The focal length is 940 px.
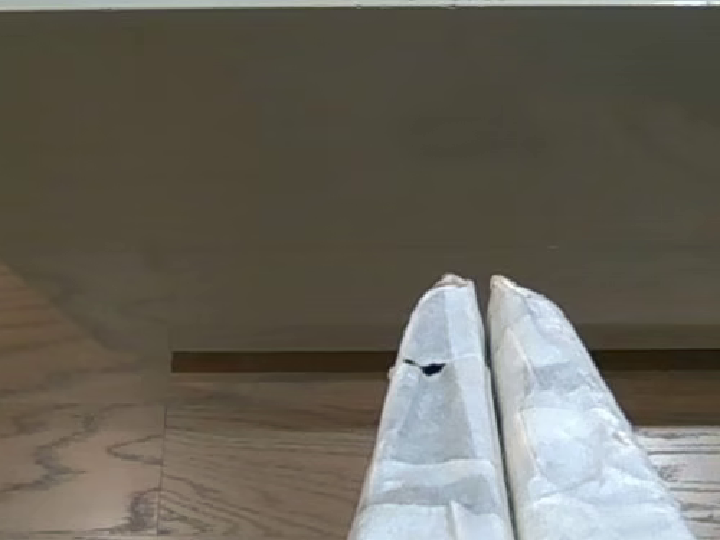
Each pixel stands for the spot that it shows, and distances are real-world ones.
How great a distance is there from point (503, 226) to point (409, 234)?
0.056 m

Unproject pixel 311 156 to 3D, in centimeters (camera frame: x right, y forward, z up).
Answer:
(-2.2, 47.0, 5.5)

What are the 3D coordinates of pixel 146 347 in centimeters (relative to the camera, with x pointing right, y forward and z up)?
(-18.5, 82.2, -6.9)

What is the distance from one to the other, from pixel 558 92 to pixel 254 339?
0.446 m

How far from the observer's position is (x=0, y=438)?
0.906 m

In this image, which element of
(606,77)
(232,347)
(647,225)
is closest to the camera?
(606,77)

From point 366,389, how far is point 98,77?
549 millimetres

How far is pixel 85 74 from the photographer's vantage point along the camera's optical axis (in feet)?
1.324

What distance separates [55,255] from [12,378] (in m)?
0.368

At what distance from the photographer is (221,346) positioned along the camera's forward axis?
0.820m

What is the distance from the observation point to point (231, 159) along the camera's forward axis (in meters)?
0.476

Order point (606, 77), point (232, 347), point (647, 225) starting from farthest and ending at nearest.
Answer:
point (232, 347)
point (647, 225)
point (606, 77)

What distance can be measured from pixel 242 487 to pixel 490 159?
1.702ft

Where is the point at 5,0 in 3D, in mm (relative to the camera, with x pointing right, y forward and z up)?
(-132, 365, 100)

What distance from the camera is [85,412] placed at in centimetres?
91.2

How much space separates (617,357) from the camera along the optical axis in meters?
0.902

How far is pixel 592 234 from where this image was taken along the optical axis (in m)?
0.558

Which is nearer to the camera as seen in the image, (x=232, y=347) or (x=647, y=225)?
(x=647, y=225)

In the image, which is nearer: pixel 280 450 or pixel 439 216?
pixel 439 216

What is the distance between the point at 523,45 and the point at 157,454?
637 mm

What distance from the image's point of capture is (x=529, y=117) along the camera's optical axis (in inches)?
16.95

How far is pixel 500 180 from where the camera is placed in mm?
493

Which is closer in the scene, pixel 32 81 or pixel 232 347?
pixel 32 81
